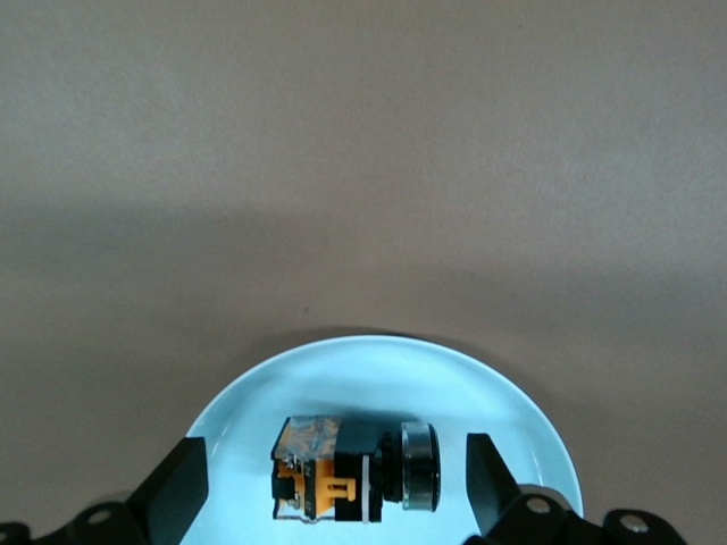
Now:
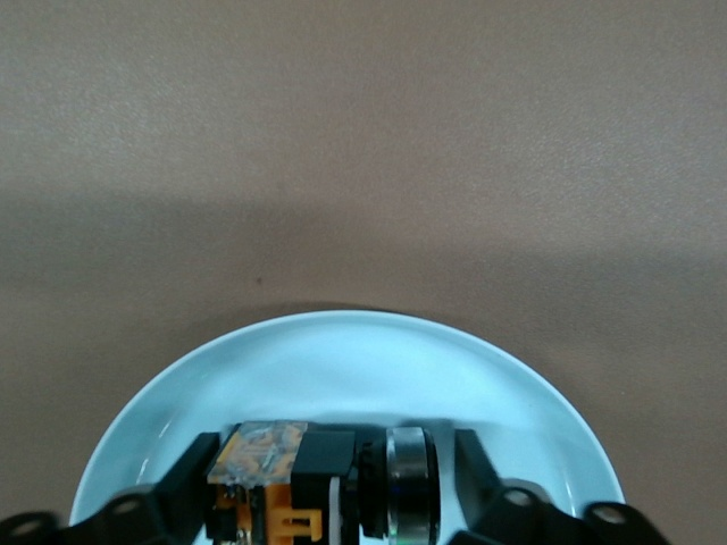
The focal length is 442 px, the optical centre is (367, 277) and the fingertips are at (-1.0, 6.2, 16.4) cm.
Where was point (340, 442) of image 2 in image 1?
[367, 432]
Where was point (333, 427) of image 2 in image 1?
[359, 420]
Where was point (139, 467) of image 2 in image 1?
[211, 449]
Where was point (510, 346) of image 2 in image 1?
[495, 362]
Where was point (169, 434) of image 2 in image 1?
[234, 426]
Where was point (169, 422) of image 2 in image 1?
[233, 419]
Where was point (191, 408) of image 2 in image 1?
[250, 408]
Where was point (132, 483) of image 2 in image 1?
[207, 459]
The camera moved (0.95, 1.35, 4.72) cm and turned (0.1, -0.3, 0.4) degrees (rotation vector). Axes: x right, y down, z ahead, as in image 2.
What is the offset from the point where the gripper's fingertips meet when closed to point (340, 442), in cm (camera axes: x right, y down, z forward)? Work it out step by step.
Match in image 1: (367, 432)
Lens distortion: small
With the camera's turn undone = (367, 432) rotated by (-0.1, 0.3, -0.4) degrees = (370, 433)
Shift in x = 370 - 340 = 30 px
Pixels from centre = 370 - 367 = 3 px
Depth = (focal length * move right - pixels from centre * move ahead) / shift = (442 * 0.95 - 3 * 4.72) / 30 = (419.9 - 14.16) / 30 = 405.74 / 30 = 13.5 cm
Right of the camera = (x - centre x) * depth / focal length = (340 - 367) * 13.5 / 442 = -0.8 cm
Down from the camera = (y - centre y) * depth / focal length = (442 - 277) * 13.5 / 442 = 5.0 cm
From the fingertips = (right, down, depth) - fingertips = (-0.8, 5.0, 13.5) - (-1.0, 6.2, 16.4) = (0.2, -1.2, -2.9) cm
Between the fingers? maybe
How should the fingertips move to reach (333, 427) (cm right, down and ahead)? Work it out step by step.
Match in image 1: (359, 420)
Lens distortion: small
With the camera's turn undone = (359, 420) rotated by (-0.1, 0.3, -0.4) degrees = (362, 421)
Shift in x = 362 - 333 = 29 px
Pixels from centre = 362 - 367 = -5 px
Depth = (focal length * move right - pixels from centre * move ahead) / shift = (442 * 0.95 - (-5) * 4.72) / 29 = (419.9 - (-23.6)) / 29 = 443.5 / 29 = 15.3 cm
Right of the camera = (x - centre x) * depth / focal length = (333 - 367) * 15.3 / 442 = -1.2 cm
Down from the camera = (y - centre y) * depth / focal length = (427 - 277) * 15.3 / 442 = 5.2 cm
From the fingertips = (right, down, depth) - fingertips = (-1.2, 5.2, 15.3) - (-1.0, 6.2, 16.4) = (-0.2, -1.0, -1.1) cm
Between the fingers? maybe
